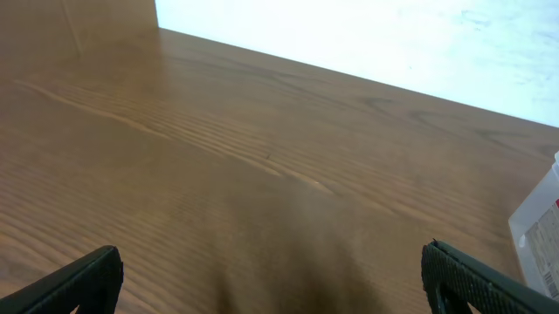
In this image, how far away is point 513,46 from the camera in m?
0.471

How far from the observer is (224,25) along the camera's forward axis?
631mm

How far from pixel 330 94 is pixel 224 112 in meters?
0.203

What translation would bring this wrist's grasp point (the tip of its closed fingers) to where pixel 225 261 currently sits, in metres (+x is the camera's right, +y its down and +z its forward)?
(-0.048, 0.059, 0.157)

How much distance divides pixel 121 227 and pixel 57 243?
0.167ft

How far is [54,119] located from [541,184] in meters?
0.577

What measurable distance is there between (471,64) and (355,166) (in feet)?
1.094

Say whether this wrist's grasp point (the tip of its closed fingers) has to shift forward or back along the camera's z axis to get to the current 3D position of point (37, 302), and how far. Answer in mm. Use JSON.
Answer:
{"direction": "back", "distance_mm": 33}

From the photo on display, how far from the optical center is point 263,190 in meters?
0.321

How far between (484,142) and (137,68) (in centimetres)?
60.6

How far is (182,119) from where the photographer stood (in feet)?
1.334

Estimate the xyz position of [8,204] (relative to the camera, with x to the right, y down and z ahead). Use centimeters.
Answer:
(-26.1, 4.5, 26.9)

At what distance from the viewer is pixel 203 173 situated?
33.1 cm

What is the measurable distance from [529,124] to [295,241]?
0.528m

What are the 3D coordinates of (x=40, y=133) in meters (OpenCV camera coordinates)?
(-0.301, -0.031, 0.351)

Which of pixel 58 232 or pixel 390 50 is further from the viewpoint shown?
pixel 390 50

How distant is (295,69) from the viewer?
0.587 m

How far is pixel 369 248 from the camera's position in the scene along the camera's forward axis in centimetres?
27.8

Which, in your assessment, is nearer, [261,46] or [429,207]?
[429,207]

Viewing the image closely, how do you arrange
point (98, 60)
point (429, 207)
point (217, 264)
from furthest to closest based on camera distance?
point (98, 60) → point (429, 207) → point (217, 264)

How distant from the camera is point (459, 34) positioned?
48.7 centimetres

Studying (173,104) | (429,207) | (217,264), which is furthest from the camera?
(173,104)

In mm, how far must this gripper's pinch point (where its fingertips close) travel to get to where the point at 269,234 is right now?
188

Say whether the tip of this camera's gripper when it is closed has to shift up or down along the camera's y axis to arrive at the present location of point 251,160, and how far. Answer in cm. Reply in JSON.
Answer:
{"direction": "up", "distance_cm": 2.9}

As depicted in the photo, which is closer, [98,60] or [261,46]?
[98,60]

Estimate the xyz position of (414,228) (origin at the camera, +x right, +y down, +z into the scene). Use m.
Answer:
(0.143, 0.076, 0.304)

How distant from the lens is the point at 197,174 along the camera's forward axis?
329mm
